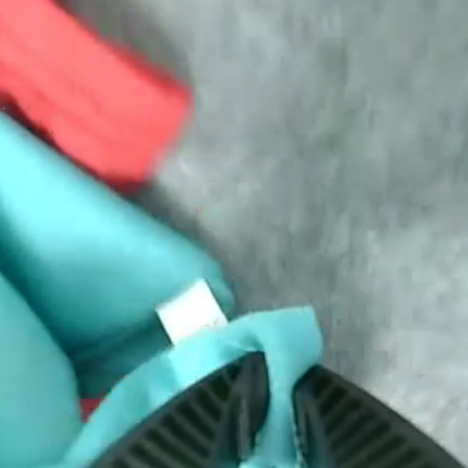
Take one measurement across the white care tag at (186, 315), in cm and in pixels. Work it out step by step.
Real size: about 1.3 cm
Edge pixels: (164, 329), (215, 300)
Apparent size = sqrt((215 - 164)^2 + (329 - 300)^2) = 59 px
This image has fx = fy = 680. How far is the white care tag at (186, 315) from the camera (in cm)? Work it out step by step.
Depth = focal length * real size / apparent size = 680 * 1.3 / 59 = 15.0 cm
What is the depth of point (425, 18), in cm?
14.6
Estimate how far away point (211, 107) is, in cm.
15.6
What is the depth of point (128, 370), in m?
0.163
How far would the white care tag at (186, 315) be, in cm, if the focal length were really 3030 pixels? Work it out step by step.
Depth = focal length * real size / apparent size = 3030 * 1.3 / 59 = 66.8 cm
